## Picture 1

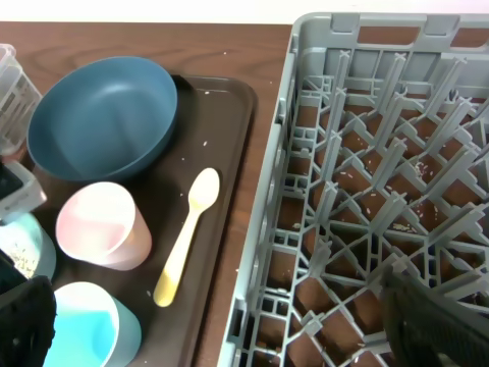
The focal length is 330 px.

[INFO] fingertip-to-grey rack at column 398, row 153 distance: 28.5 cm
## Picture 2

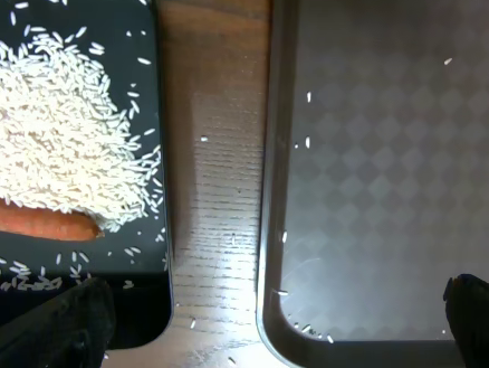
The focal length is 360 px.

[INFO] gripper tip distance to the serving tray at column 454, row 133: 16.5 cm
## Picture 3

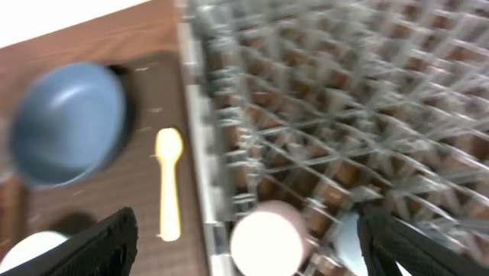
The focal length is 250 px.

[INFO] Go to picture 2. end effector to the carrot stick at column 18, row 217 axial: 8.5 cm
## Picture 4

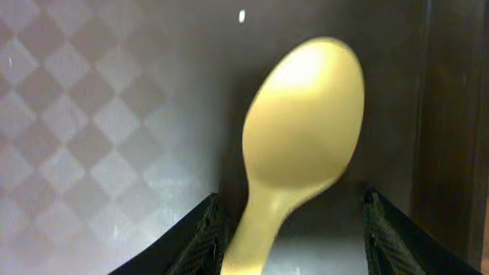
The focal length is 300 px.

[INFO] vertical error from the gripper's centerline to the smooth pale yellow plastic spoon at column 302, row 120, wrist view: up by 3.2 cm
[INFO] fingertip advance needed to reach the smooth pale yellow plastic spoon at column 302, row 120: 0.6 cm
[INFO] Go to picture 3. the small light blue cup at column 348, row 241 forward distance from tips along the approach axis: 14.2 cm
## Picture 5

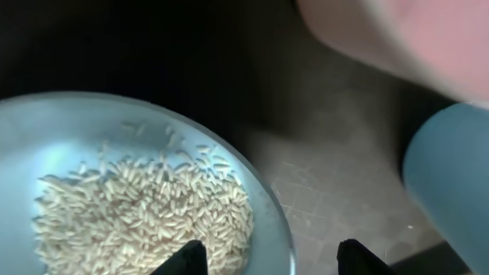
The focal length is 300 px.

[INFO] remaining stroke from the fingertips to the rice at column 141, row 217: 2.7 cm
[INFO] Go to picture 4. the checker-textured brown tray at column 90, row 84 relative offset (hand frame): left by 6.6 cm; up by 3.8 cm; forward by 2.1 cm
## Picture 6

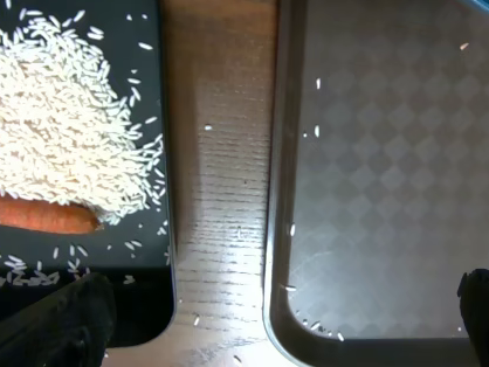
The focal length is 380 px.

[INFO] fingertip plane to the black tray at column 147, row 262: 9.6 cm
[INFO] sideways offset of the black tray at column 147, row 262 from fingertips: left by 7.7 cm
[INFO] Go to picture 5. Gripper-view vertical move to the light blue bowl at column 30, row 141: up
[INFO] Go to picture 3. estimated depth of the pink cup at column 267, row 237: 20.7 cm
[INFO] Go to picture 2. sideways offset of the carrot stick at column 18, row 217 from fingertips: left by 13.4 cm
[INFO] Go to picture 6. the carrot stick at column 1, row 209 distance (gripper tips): 16.3 cm
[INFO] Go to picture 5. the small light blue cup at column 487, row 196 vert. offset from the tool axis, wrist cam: up by 2.3 cm
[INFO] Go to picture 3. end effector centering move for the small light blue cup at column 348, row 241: right by 12.3 cm; down by 16.1 cm
